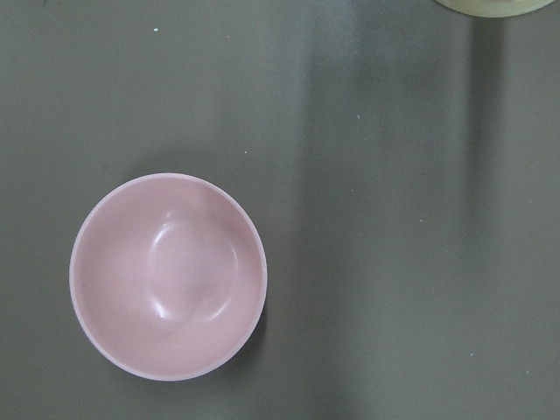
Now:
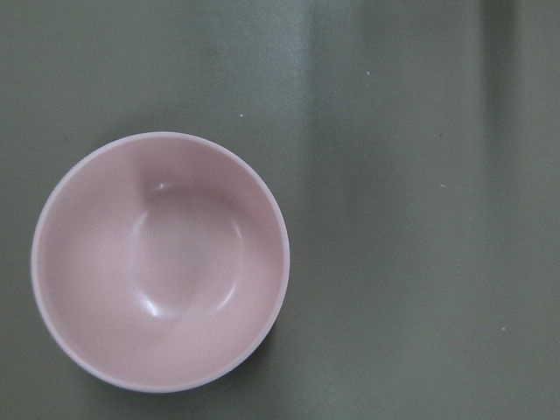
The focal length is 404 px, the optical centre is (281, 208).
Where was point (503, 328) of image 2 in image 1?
[470, 354]
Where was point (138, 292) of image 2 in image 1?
[154, 297]
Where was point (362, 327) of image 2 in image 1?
[340, 342]
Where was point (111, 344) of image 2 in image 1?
[127, 339]
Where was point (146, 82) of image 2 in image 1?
[169, 123]
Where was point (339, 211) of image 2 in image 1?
[325, 239]
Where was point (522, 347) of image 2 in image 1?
[487, 373]
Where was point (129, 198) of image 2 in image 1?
[149, 220]
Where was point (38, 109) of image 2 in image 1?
[85, 143]
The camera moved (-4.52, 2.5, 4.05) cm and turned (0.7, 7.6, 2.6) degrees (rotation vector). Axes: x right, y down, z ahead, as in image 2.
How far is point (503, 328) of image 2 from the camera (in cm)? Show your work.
Same point in image 1: (470, 354)
Lens distortion: small
With the camera's turn undone = (470, 354) rotated by (-0.7, -7.6, -2.6) degrees = (415, 345)
Shift in x = 415 − 503 = -88 px
Pixels from centre = 415 − 281 = 134 px
Depth = (focal length × move right − pixels from centre × move ahead) ÷ shift = (404 × (-4.52) − 134 × 4.05) ÷ (-88) = (-1826.08 − 542.7) ÷ (-88) = -2368.78 ÷ (-88) = 26.9 cm
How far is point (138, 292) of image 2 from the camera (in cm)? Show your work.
Same point in image 1: (154, 297)
Lens distortion: small
With the camera's turn undone = (154, 297) rotated by (-0.7, -7.6, -2.6) degrees = (96, 314)
Shift in x = 96 − 138 = -42 px
Pixels from centre = 96 − 281 = -185 px
Depth = (focal length × move right − pixels from centre × move ahead) ÷ shift = (404 × (-4.52) − (-185) × 4.05) ÷ (-42) = (-1826.08 − (-749.25)) ÷ (-42) = -1076.83 ÷ (-42) = 25.6 cm
